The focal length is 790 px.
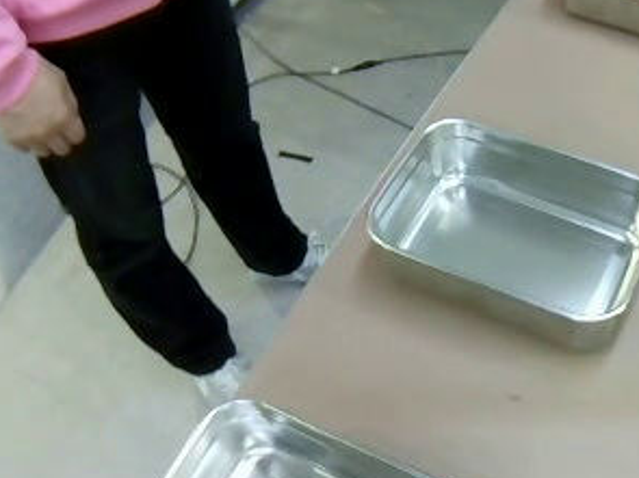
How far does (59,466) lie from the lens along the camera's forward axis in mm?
1536

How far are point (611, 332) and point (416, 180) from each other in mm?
178

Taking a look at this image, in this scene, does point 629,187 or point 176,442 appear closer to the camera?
point 629,187

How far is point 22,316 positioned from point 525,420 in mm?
1555

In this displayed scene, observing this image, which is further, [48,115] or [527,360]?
[48,115]

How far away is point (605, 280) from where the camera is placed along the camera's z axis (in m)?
0.521

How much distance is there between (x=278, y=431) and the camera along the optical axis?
0.456 m

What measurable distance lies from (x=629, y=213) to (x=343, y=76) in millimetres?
1600

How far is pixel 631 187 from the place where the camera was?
51.1 cm

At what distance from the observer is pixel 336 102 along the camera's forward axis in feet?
6.582

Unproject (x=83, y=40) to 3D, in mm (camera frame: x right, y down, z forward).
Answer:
(-278, -229, 869)

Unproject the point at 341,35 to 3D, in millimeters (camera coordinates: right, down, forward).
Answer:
(49, -572, 2170)

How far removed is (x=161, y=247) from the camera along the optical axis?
4.165 feet

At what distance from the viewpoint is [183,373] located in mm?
1617

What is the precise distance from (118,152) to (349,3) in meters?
1.385

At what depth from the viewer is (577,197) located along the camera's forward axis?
0.540m

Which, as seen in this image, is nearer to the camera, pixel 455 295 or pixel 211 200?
pixel 455 295

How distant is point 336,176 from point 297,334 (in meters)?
1.335

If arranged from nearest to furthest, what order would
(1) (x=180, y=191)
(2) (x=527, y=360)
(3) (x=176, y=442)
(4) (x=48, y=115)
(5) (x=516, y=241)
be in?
(2) (x=527, y=360) < (5) (x=516, y=241) < (4) (x=48, y=115) < (3) (x=176, y=442) < (1) (x=180, y=191)

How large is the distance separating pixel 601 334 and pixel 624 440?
0.070m

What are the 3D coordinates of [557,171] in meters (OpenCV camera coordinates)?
(0.167, -0.049, 0.537)

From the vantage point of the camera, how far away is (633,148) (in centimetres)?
59.5

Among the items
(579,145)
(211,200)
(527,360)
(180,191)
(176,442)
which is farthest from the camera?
(180,191)
